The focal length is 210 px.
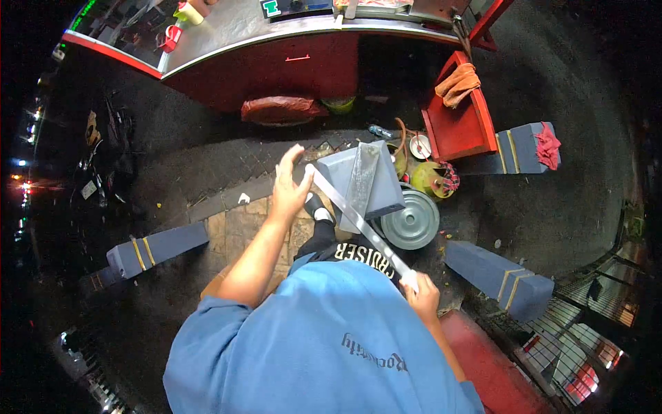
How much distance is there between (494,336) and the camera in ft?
3.478

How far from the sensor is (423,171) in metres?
1.154

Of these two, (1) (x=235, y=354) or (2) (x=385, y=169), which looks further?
(2) (x=385, y=169)

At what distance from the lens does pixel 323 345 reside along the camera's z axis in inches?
8.13

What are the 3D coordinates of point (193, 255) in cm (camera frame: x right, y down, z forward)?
(-118.8, 35.0, 144.2)

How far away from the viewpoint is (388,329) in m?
0.266

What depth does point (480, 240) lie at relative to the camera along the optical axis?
152.6 centimetres

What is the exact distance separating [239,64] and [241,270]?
1.875 meters

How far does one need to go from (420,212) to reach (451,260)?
0.549 meters

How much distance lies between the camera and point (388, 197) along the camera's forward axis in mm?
479

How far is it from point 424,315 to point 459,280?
4.640 feet

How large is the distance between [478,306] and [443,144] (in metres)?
1.562

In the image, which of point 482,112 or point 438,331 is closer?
point 438,331

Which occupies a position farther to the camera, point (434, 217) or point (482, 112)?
point (434, 217)

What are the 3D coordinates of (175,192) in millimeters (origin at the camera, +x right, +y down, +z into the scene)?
(-1640, -204, 1705)

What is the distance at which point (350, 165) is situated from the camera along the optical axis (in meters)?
0.474

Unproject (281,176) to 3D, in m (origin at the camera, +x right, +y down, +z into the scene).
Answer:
(-0.116, -0.075, 0.429)

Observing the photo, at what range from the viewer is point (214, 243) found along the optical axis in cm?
142.5

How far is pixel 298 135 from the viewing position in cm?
155.6

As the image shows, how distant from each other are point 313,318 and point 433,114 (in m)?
1.256

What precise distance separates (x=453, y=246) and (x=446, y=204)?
29.8cm

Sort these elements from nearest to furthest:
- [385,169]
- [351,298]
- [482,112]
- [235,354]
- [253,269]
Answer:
[235,354]
[351,298]
[253,269]
[385,169]
[482,112]

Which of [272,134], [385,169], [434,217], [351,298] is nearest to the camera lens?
[351,298]
